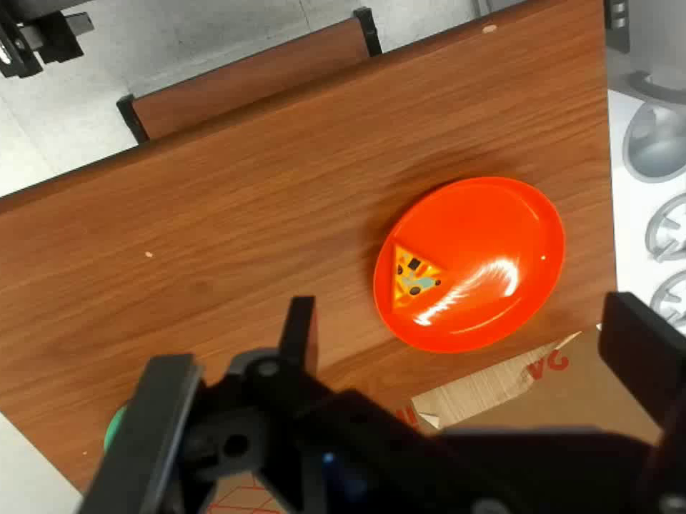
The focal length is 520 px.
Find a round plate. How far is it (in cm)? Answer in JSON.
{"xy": [481, 220], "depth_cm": 48.6}
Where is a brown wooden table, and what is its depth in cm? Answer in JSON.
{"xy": [231, 214], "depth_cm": 42.9}
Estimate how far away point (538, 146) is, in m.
0.47
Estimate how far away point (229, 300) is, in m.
0.47
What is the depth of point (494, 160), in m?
0.46
